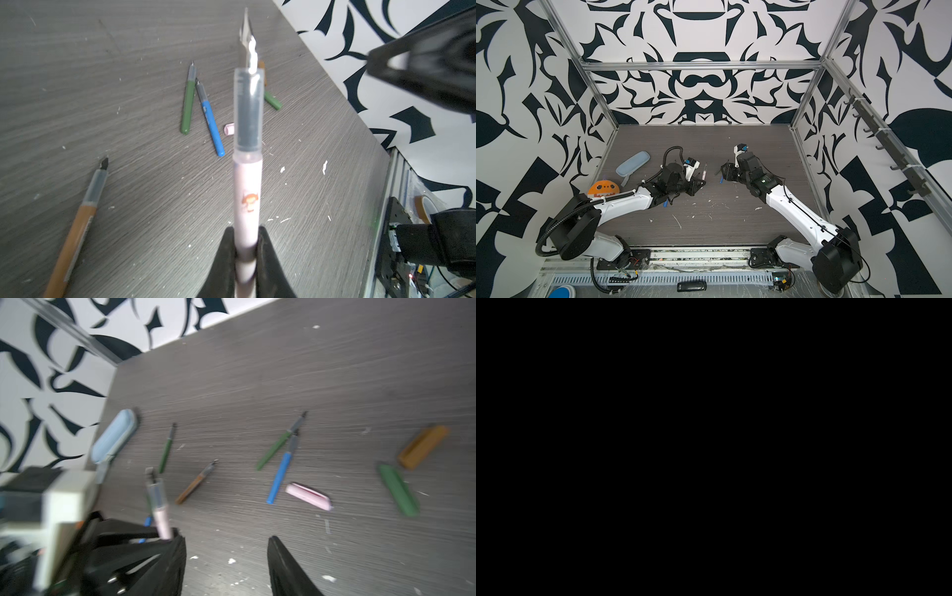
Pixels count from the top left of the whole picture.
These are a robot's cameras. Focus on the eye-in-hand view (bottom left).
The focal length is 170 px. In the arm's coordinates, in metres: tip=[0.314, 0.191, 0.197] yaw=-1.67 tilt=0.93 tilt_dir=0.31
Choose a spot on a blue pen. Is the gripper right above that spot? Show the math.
Blue pen: pixel (279, 476)
Spot straight below the gripper: (289, 527)
Gap right in the picture ≈ -0.006 m
Gap up in the picture ≈ 0.071 m
Picture right, in the arm's axes = (cos(yaw), sin(yaw)) = (cos(-1.67), sin(-1.67)) = (-0.099, -0.995)
Picture up, in the arm's axes = (-sin(yaw), cos(yaw)) = (0.995, -0.099)
Move = gap right * picture right + gap up * picture up = -0.006 * (-0.099, -0.995) + 0.071 * (0.995, -0.099) = (0.071, -0.001) m
Target = tip + move = (0.314, 0.191) + (0.071, -0.001) = (0.385, 0.190) m
Length of the move = sqrt(0.071^2 + (-0.001)^2) = 0.071 m
Lined up (within 0.02 m)? 0.071 >= 0.02, so no
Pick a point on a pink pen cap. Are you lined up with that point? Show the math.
Pink pen cap: pixel (308, 496)
Spot straight below the gripper: (289, 527)
Gap right in the picture ≈ 0.032 m
Gap up in the picture ≈ 0.040 m
Picture right, in the arm's axes = (cos(yaw), sin(yaw)) = (cos(-1.67), sin(-1.67)) = (-0.099, -0.995)
Picture up, in the arm's axes = (-sin(yaw), cos(yaw)) = (0.995, -0.099)
Move = gap right * picture right + gap up * picture up = 0.032 * (-0.099, -0.995) + 0.040 * (0.995, -0.099) = (0.037, -0.036) m
Target = tip + move = (0.314, 0.191) + (0.037, -0.036) = (0.351, 0.155) m
Length of the move = sqrt(0.037^2 + (-0.036)^2) = 0.052 m
Lined up (within 0.02 m)? 0.052 >= 0.02, so no
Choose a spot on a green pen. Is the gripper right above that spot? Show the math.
Green pen: pixel (273, 449)
Spot straight below the gripper: (289, 527)
Gap right in the picture ≈ -0.012 m
Gap up in the picture ≈ 0.114 m
Picture right, in the arm's axes = (cos(yaw), sin(yaw)) = (cos(-1.67), sin(-1.67)) = (-0.099, -0.995)
Picture up, in the arm's axes = (-sin(yaw), cos(yaw)) = (0.995, -0.099)
Move = gap right * picture right + gap up * picture up = -0.012 * (-0.099, -0.995) + 0.114 * (0.995, -0.099) = (0.115, 0.001) m
Target = tip + move = (0.314, 0.191) + (0.115, 0.001) = (0.429, 0.192) m
Length of the move = sqrt(0.115^2 + 0.001^2) = 0.115 m
Lined up (within 0.02 m)? 0.115 >= 0.02, so no
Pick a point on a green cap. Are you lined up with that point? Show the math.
Green cap: pixel (398, 490)
Spot straight below the gripper: (289, 527)
Gap right in the picture ≈ 0.130 m
Gap up in the picture ≈ 0.042 m
Picture right, in the arm's axes = (cos(yaw), sin(yaw)) = (cos(-1.67), sin(-1.67)) = (-0.099, -0.995)
Picture up, in the arm's axes = (-sin(yaw), cos(yaw)) = (0.995, -0.099)
Move = gap right * picture right + gap up * picture up = 0.130 * (-0.099, -0.995) + 0.042 * (0.995, -0.099) = (0.029, -0.134) m
Target = tip + move = (0.314, 0.191) + (0.029, -0.134) = (0.343, 0.057) m
Length of the move = sqrt(0.029^2 + (-0.134)^2) = 0.137 m
Lined up (within 0.02 m)? 0.137 >= 0.02, so no
